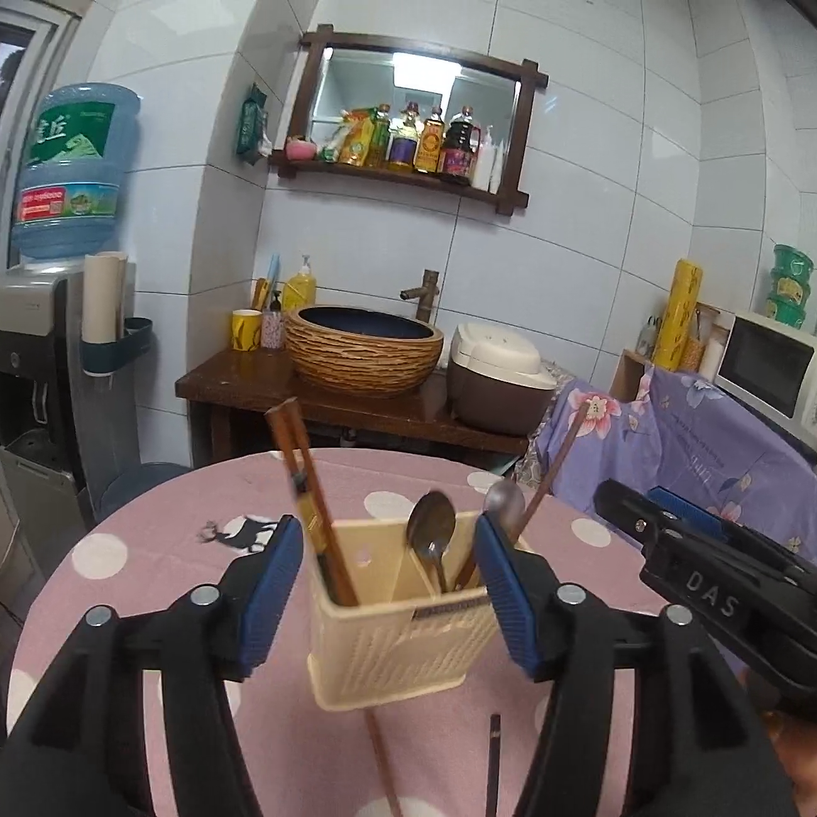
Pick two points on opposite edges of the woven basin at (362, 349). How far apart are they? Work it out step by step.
Physical size ≈ 34.6 cm
Edge pixels: (284, 345), (438, 359)
Apparent size = √((438 - 284)² + (359 - 345)²) = 155 px
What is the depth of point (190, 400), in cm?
84.4
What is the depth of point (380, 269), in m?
1.09
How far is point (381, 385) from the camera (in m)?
0.81
